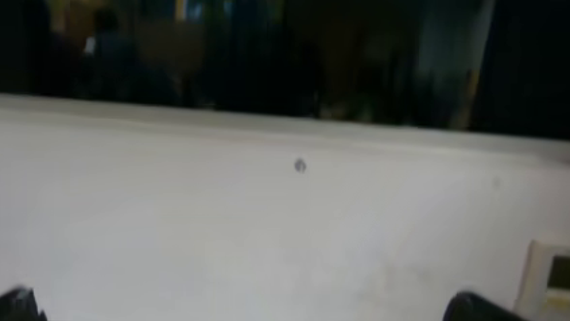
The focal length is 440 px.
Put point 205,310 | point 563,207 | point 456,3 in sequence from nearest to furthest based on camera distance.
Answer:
point 456,3
point 563,207
point 205,310

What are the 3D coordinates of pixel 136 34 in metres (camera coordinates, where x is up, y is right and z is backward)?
(0.183, -0.216, -0.613)

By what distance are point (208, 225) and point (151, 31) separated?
0.303 metres

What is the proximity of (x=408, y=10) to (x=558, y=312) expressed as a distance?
0.485m

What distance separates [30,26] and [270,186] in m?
0.435

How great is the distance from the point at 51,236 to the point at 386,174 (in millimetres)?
542

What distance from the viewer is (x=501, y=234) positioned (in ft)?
2.159

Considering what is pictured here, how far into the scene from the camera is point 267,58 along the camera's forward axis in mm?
614

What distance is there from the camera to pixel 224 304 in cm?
70.6

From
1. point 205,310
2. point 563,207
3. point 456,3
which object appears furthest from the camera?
point 205,310

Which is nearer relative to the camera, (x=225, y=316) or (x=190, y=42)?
(x=190, y=42)

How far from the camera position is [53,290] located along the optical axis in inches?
28.16

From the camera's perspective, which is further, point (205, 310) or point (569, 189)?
point (205, 310)

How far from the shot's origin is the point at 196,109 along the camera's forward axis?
63.6 centimetres

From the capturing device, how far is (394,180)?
64.4 cm

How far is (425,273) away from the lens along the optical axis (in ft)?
2.223

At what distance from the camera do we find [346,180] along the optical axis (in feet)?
2.122

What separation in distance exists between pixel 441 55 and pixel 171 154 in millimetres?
403

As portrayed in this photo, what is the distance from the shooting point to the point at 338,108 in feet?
2.054

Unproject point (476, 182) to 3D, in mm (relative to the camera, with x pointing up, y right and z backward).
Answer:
(-31, 266, -641)

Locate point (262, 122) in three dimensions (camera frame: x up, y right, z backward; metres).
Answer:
(0.056, -0.035, -0.634)

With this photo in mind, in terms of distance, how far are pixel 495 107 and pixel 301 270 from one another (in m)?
0.360
